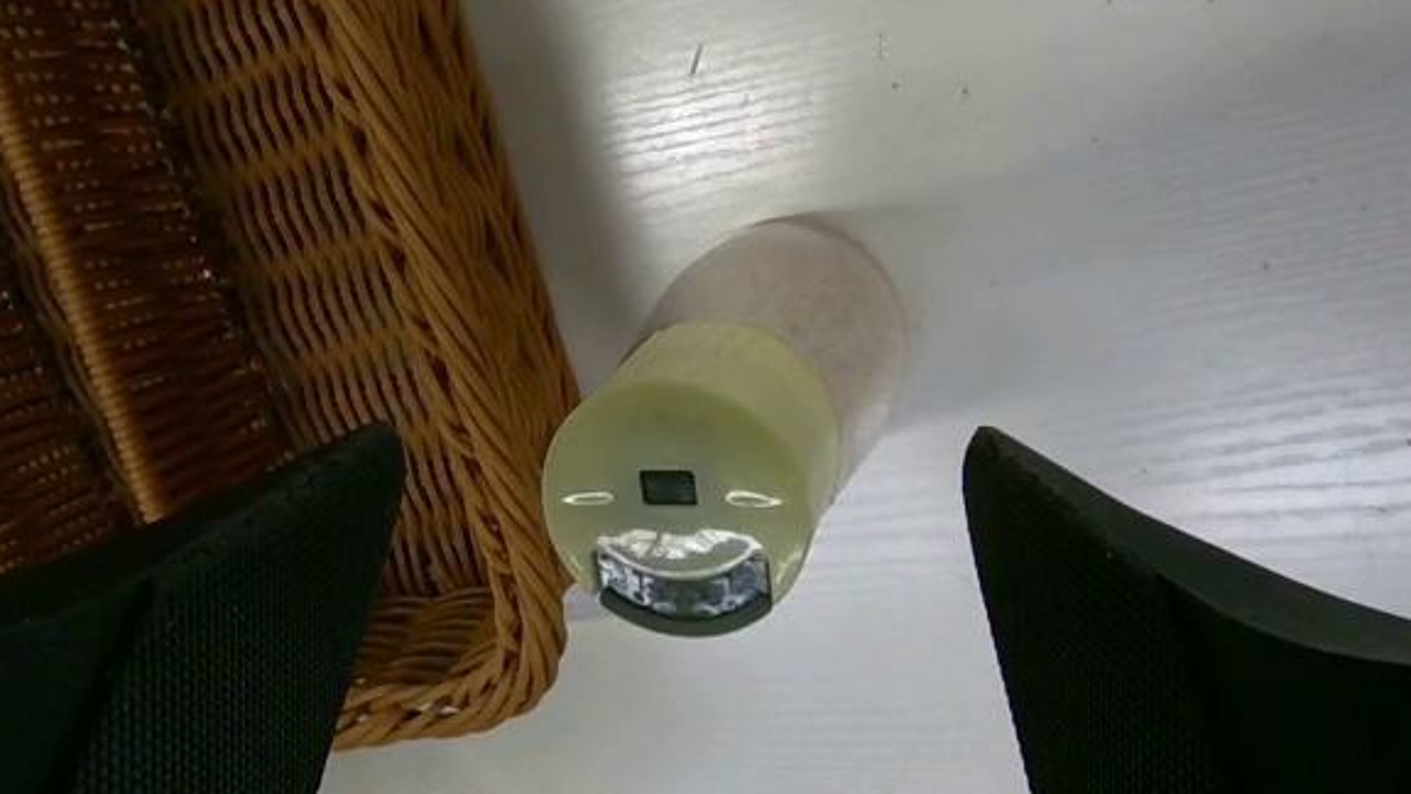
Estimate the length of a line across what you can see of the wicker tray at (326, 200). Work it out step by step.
Real size ≈ 11.5 cm
Edge pixels: (48, 283), (499, 149)
Size in the image = sqrt((499 - 48)^2 + (283 - 149)^2) = 470 px
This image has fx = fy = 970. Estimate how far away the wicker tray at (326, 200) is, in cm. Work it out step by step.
Depth = focal length * real size / size in the image = 970 * 11.5 / 470 = 23.7 cm
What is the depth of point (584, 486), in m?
0.159
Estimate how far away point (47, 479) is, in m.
0.305
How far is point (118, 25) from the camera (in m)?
0.262
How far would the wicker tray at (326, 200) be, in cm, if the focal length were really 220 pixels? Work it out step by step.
Depth = focal length * real size / size in the image = 220 * 11.5 / 470 = 5.4 cm
